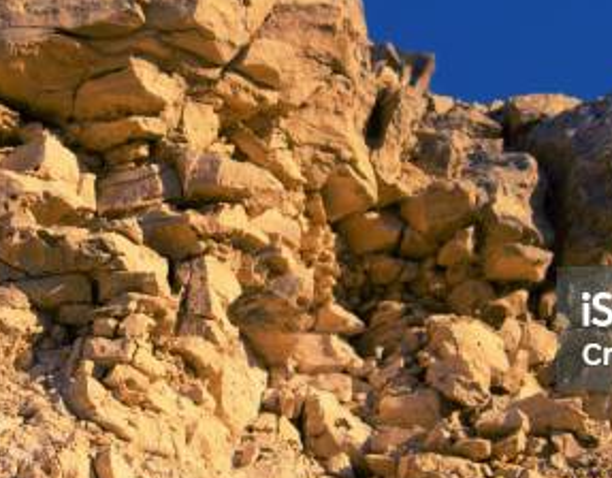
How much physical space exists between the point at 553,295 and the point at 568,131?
2309mm

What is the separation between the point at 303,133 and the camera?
26.7 m

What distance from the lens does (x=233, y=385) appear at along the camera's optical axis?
24543 millimetres

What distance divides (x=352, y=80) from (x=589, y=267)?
2961 mm

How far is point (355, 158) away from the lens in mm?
26872

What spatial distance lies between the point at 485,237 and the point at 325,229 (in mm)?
1626

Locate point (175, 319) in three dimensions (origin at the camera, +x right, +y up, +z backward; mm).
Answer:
(-1134, -697, -24409)

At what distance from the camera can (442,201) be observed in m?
27.2

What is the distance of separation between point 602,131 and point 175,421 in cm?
687

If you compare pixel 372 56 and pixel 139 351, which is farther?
pixel 372 56

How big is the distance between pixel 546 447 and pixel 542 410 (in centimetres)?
42

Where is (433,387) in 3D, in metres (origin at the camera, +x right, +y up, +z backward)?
(1.18, -1.36, -25.65)

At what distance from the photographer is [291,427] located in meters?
24.9

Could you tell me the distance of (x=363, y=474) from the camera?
2484 centimetres

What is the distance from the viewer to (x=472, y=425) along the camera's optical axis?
25156 millimetres

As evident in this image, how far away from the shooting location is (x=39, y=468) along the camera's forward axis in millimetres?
22108

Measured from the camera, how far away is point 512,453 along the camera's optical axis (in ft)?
81.0

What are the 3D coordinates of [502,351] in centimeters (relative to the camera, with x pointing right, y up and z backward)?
(185, -106, -2626)

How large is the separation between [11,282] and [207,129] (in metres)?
2.84
